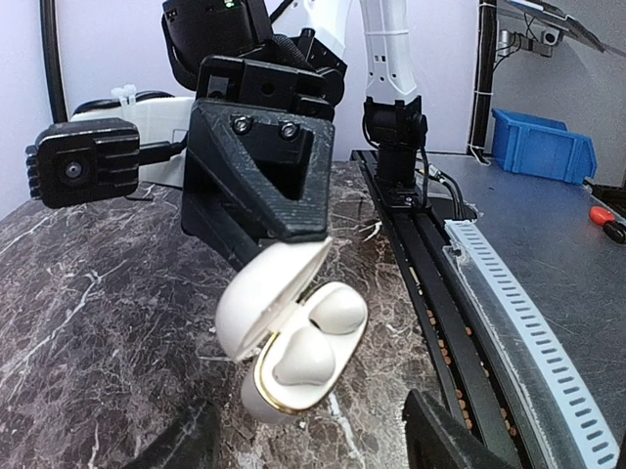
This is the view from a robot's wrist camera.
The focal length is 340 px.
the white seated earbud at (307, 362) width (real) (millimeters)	14
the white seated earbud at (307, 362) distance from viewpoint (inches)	3
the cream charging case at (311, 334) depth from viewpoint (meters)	0.09
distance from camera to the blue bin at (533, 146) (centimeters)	57
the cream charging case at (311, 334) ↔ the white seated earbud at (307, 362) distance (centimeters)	1
